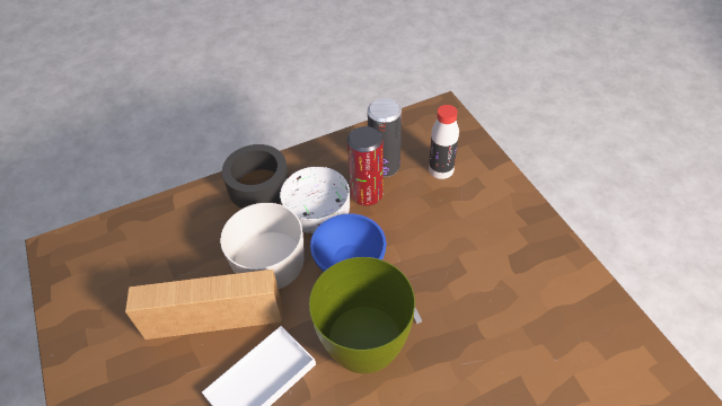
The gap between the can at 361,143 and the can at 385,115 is 1.5 centimeters.
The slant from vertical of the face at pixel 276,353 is 90 degrees.
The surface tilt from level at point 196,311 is 90 degrees.
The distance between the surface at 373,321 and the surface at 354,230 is 15.5 centimeters.
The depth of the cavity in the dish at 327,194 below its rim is 3.5 centimeters.
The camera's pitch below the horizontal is 51 degrees.
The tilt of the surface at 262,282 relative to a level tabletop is 0 degrees.
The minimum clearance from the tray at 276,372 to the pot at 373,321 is 2.1 centimeters.
